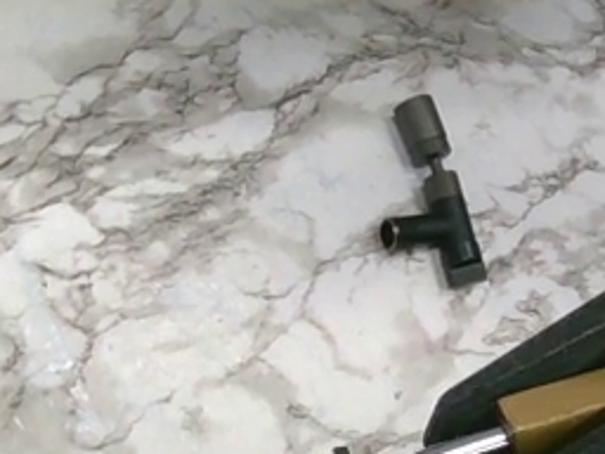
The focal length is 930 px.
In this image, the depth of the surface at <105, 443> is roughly 477 mm.
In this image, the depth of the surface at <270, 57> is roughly 617 mm.
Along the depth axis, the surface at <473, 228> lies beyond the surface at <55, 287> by 137 mm.
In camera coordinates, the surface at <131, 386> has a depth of 495 mm.
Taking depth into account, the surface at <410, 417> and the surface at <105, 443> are 184 mm apart.
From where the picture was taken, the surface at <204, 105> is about 581 mm away.
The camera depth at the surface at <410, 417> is 558 mm.
